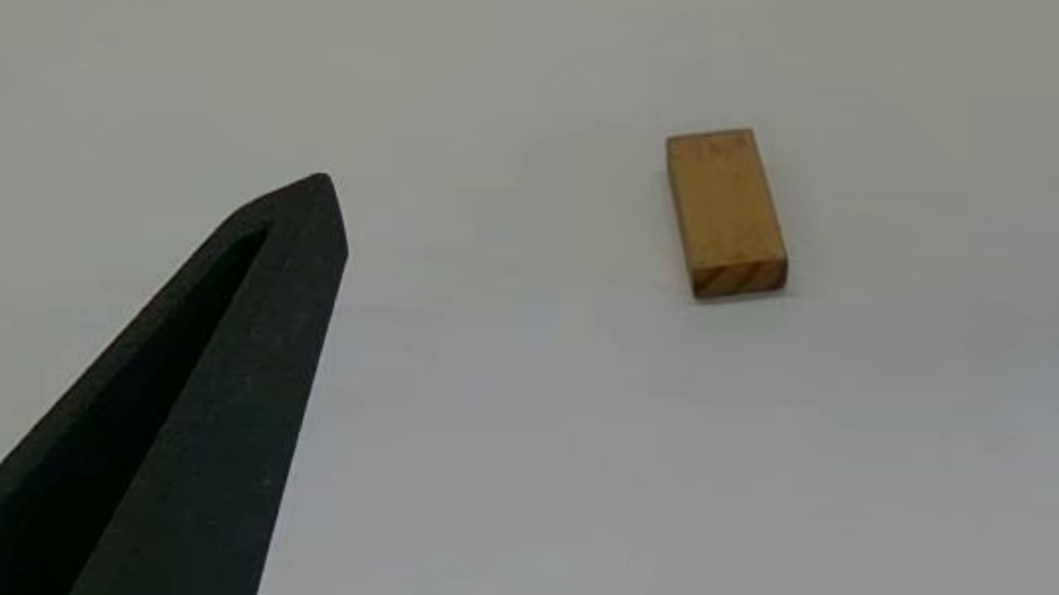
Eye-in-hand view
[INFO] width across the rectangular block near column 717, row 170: 0.030 m
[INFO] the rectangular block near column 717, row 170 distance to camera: 0.410 m
